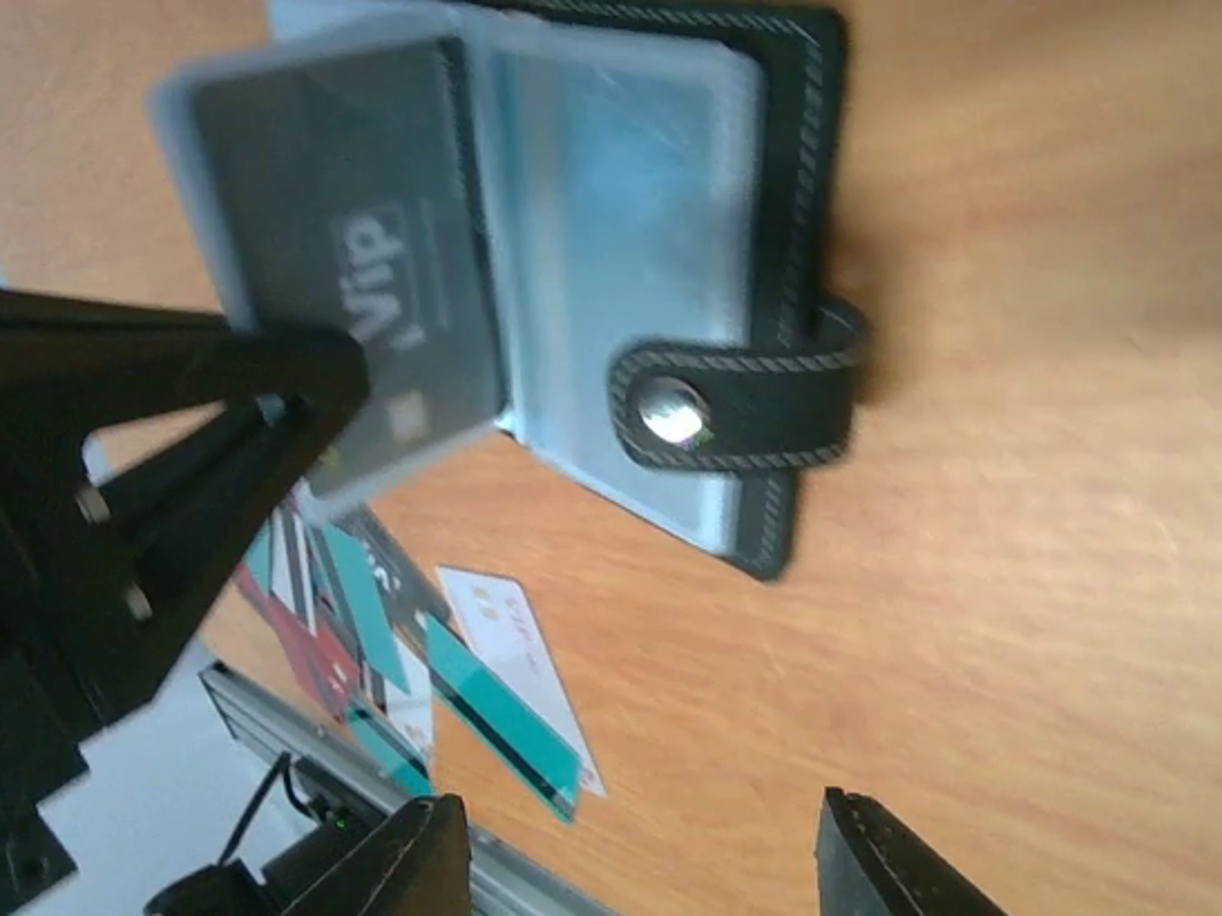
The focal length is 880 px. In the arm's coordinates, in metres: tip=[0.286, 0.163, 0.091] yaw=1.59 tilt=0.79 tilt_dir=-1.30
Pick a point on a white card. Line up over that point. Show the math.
White card: pixel (497, 619)
Where the gripper would land: (998, 525)
Offset right in the picture ~ -0.148 m
Offset up in the picture ~ -0.112 m
Picture right, in the arm's axes = (cos(yaw), sin(yaw)) = (cos(1.59), sin(1.59)) = (-0.019, 1.000)
Picture up, in the arm's axes = (-sin(yaw), cos(yaw)) = (-1.000, -0.019)
Move = offset right * picture right + offset up * picture up = -0.148 * (-0.019, 1.000) + (-0.112) * (-1.000, -0.019) = (0.115, -0.146) m
Goal = tip + move = (0.286, 0.163) + (0.115, -0.146) = (0.401, 0.017) m
Length of the move = sqrt(0.115**2 + (-0.146)**2) = 0.186 m
Lined up already (within 0.02 m)? 0.186 >= 0.02, so no
